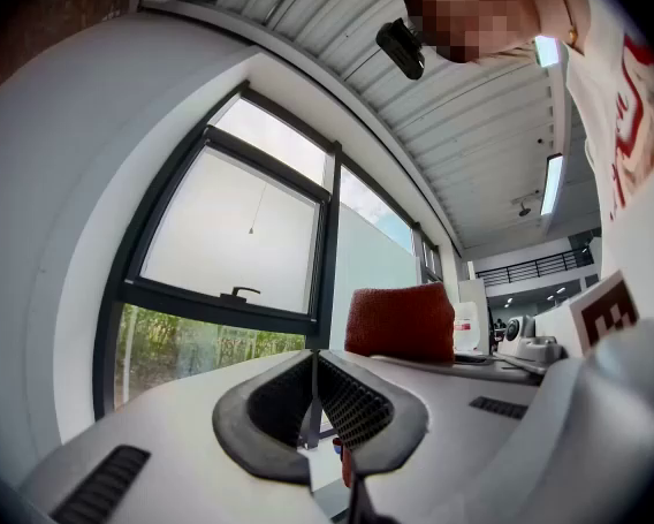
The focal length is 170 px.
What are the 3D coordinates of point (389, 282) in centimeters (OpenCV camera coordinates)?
(59.8, 19.7, 160.7)

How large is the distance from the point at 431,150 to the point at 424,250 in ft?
4.516

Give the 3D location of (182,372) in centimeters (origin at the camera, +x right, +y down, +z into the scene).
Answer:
(-58.4, 45.8, 50.6)

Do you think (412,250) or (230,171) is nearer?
(230,171)

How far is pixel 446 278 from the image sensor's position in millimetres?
2707

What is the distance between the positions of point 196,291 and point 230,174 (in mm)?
659

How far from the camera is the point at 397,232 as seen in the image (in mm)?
2086

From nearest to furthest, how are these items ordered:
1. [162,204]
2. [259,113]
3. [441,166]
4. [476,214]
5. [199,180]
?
1. [162,204]
2. [199,180]
3. [259,113]
4. [441,166]
5. [476,214]

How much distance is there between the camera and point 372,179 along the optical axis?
1868 mm

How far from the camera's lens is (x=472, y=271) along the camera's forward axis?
9.789 feet

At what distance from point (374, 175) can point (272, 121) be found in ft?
3.985

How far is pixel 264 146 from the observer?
1.014m

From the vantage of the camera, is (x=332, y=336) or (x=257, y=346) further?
(x=332, y=336)

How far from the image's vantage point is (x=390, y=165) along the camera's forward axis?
168.4cm

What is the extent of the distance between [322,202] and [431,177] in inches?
72.21

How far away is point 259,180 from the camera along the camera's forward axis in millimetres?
943

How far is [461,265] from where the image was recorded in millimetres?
2983

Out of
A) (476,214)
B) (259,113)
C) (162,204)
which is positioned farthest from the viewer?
(476,214)

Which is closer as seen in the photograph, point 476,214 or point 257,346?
point 257,346

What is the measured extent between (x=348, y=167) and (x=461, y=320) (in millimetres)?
1813

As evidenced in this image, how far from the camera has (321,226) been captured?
3.593 ft

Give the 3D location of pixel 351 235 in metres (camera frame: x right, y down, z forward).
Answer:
(0.200, -0.213, 1.382)

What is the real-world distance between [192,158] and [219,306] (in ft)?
2.352
